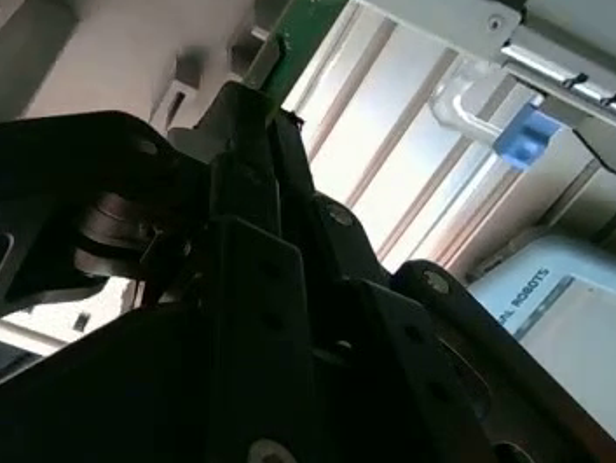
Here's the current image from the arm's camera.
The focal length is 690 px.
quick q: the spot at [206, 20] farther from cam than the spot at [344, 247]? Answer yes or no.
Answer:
Yes
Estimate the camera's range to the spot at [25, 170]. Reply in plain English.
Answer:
The depth is 3.6 in.
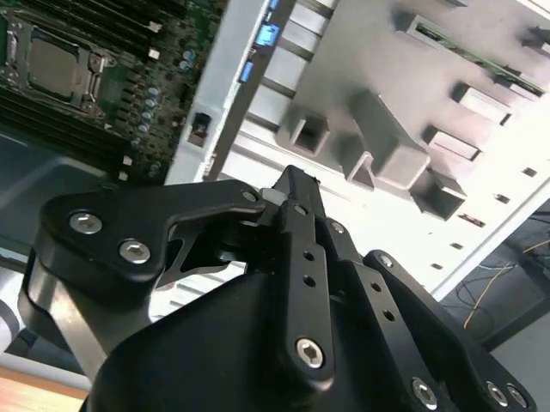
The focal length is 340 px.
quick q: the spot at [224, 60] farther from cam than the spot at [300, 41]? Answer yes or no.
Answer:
No
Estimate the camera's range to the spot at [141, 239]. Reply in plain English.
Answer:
The depth is 3.0 in.
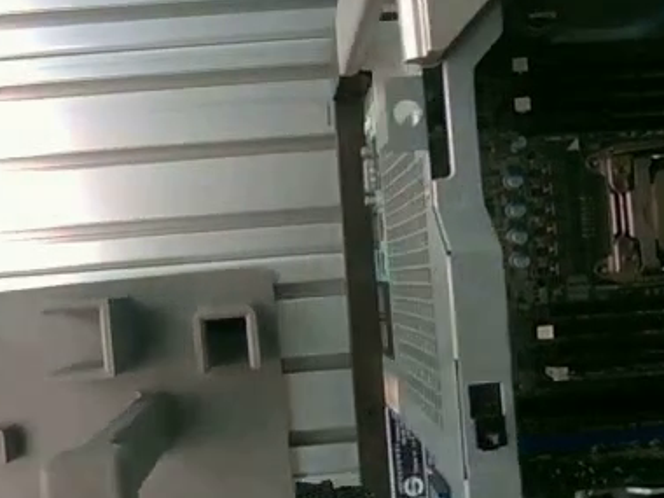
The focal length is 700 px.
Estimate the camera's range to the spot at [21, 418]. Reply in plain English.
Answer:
The depth is 13.9 in.
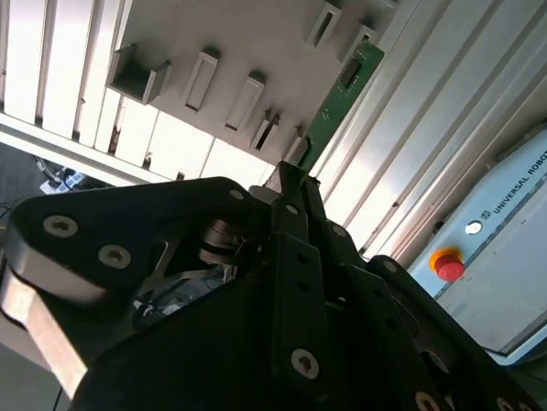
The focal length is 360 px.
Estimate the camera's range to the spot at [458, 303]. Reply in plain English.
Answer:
The depth is 17.7 in.
